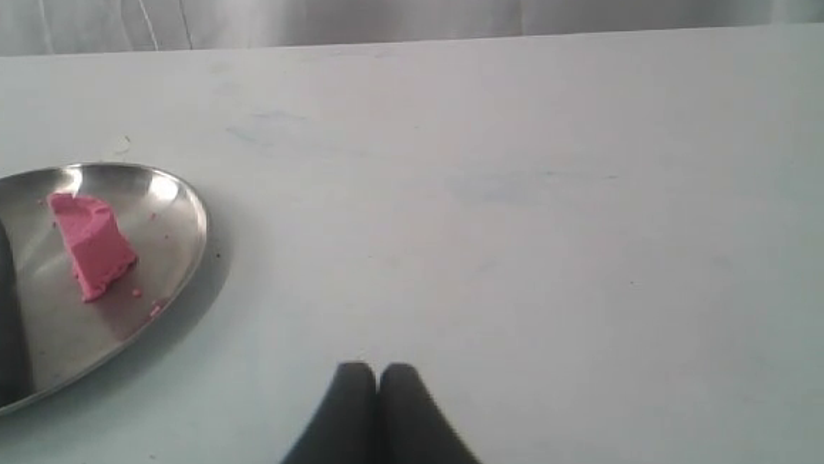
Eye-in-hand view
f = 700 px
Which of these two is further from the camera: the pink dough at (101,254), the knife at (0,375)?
the pink dough
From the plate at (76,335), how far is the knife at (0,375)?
4.9 cm
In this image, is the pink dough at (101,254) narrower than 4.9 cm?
yes
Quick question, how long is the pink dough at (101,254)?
6.2 cm
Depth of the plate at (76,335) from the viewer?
42.4 cm
